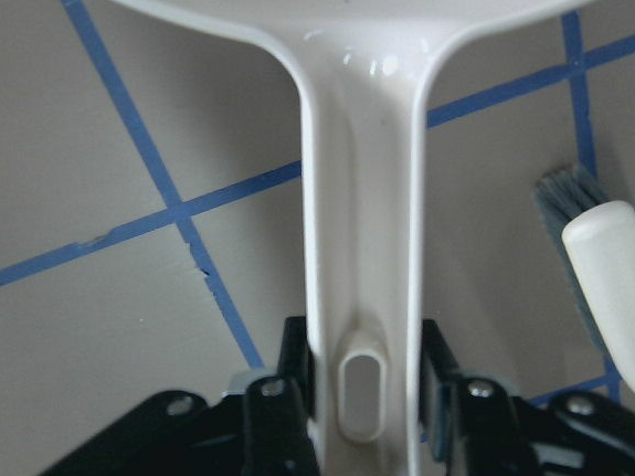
please estimate depth for point (x=598, y=210)
Roughly 25.7cm.
Determine whether point (x=419, y=257) is located at a distance greater than 30cm from the camera. (Y/N)
N
am i right that point (x=457, y=324) is further from camera than point (x=295, y=141)
(Y/N)
Y
Find the distance between point (x=310, y=73) and the camera.
Around 13.8cm.
Please tell me the depth of point (x=416, y=217) as seen from the camera.
About 13.8cm from the camera.
